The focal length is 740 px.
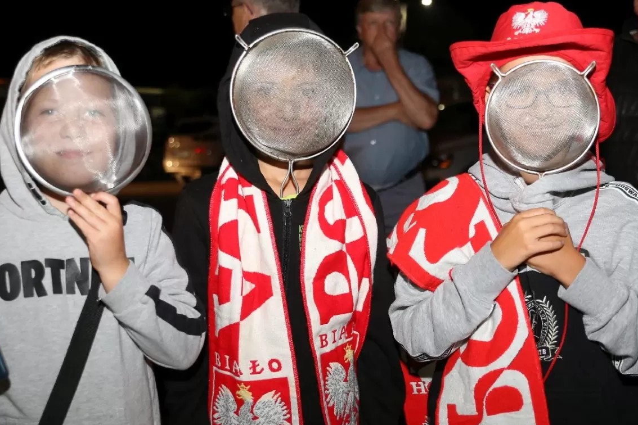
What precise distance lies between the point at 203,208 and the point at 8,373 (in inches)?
24.5

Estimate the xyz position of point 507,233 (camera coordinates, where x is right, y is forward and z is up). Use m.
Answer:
(0.40, 1.55, -0.04)

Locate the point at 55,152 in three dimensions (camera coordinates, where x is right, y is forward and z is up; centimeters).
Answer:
(-57, 165, 13)

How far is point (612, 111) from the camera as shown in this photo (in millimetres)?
1746

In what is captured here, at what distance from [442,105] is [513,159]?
9.26m

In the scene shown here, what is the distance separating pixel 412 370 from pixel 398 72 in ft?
7.29

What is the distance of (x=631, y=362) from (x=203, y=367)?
1.12m

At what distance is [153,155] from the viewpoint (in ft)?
52.0

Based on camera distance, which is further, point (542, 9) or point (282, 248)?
point (282, 248)

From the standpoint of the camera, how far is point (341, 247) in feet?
6.59

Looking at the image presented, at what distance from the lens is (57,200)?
1.90 meters

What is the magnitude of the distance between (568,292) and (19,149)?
1.20 metres

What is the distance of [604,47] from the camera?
64.8 inches

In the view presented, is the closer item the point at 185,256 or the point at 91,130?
the point at 91,130

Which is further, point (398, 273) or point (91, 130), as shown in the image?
point (398, 273)

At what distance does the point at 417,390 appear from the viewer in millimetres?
2002

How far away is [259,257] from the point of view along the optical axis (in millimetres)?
1977

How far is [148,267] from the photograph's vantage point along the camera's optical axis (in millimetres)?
1888

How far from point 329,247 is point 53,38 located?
0.85m

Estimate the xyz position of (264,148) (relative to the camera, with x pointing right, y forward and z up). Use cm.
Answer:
(-13, 182, 15)

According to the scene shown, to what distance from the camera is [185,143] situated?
1403 cm
